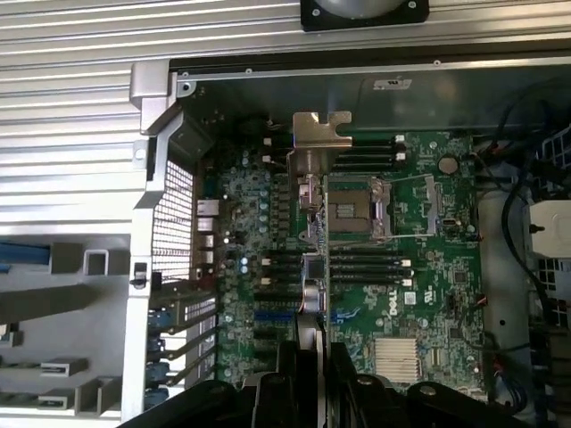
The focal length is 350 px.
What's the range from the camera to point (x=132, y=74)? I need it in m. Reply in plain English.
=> As far as I can tell, point (x=132, y=74) is 0.279m from the camera.
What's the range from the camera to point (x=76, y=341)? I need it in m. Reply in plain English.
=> As far as I can tell, point (x=76, y=341) is 0.425m from the camera.
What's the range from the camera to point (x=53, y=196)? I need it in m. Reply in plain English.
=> As far as I can tell, point (x=53, y=196) is 0.463m from the camera.
